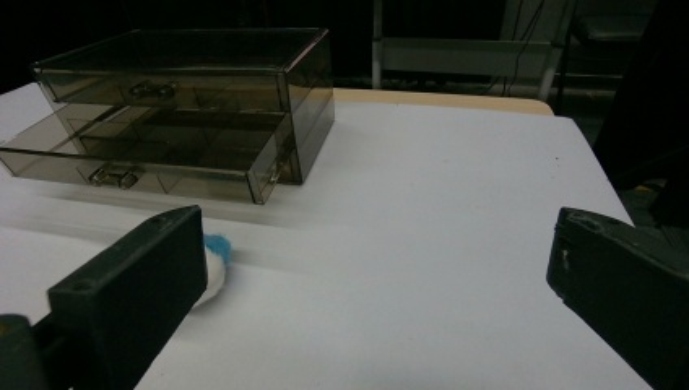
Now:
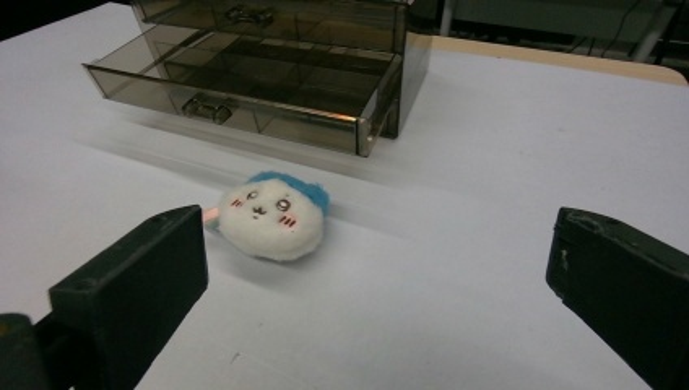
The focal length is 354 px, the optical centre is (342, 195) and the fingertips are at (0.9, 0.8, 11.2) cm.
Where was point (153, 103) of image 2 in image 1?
[64, 176]
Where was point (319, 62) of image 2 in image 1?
[225, 125]
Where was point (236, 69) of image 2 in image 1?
[148, 137]
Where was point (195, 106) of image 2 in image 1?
[102, 175]
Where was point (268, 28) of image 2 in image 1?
[172, 99]
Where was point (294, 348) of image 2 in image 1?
out of view
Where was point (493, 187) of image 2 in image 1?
[386, 218]
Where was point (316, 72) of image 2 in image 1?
[221, 134]
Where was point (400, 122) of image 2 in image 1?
[303, 170]
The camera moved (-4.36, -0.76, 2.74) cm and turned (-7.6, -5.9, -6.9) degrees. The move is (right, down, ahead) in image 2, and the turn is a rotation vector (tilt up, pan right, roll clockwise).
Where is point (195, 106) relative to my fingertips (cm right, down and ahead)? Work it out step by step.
Same point in image 1: (102, 175)
Lens distortion: small
Corrected for the turn = (102, 175) rotated by (7.6, 5.9, 6.9) degrees = (154, 104)
Parallax in x = 154 - 195 = -41 px
Pixels from centre = 154 - 342 = -188 px
Depth = (focal length * move right - pixels from centre * move ahead) / parallax = (354 * (-4.36) - (-188) * 2.74) / (-41) = (-1543.44 - (-515.12)) / (-41) = -1028.32 / (-41) = 25.1 cm
Right of the camera = (x - centre x) * depth / focal length = (195 - 342) * 25.1 / 354 = -10.4 cm
Down from the camera = (y - centre y) * depth / focal length = (106 - 195) * 25.1 / 354 = -6.3 cm
From the fingertips = (right, down, depth) - fingertips = (-10.4, -6.3, 25.1) - (0.9, 0.8, 11.2) = (-11.3, -7.1, 13.9) cm
Between the fingers? no
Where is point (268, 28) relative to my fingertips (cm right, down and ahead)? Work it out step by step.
Same point in image 1: (172, 99)
Lens distortion: small
Corrected for the turn = (172, 99) rotated by (7.6, 5.9, 6.9) degrees = (223, 34)
Parallax in x = 223 - 268 = -45 px
Pixels from centre = 223 - 342 = -119 px
Depth = (focal length * move right - pixels from centre * move ahead) / parallax = (354 * (-4.36) - (-119) * 2.74) / (-45) = (-1543.44 - (-326.06)) / (-45) = -1217.38 / (-45) = 27.1 cm
Right of the camera = (x - centre x) * depth / focal length = (268 - 342) * 27.1 / 354 = -5.7 cm
Down from the camera = (y - centre y) * depth / focal length = (28 - 195) * 27.1 / 354 = -12.8 cm
From the fingertips = (right, down, depth) - fingertips = (-5.7, -12.8, 27.1) - (0.9, 0.8, 11.2) = (-6.6, -13.6, 15.9) cm
Between the fingers? no
